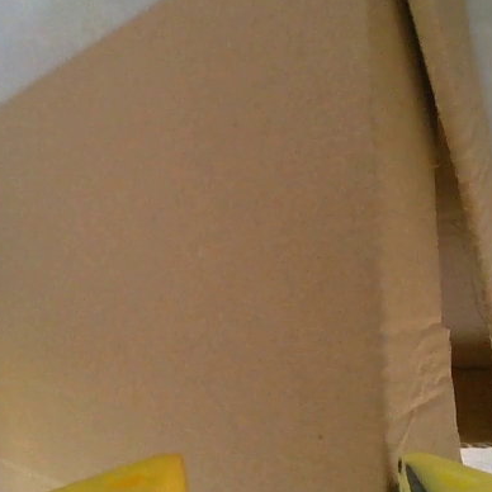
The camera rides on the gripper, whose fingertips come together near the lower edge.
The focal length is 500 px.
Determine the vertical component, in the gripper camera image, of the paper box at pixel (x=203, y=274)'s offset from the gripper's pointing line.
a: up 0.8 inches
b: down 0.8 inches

a

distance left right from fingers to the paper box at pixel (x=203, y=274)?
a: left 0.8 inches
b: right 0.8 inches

a

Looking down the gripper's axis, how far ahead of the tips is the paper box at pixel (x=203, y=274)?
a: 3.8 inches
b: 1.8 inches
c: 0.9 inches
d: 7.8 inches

b

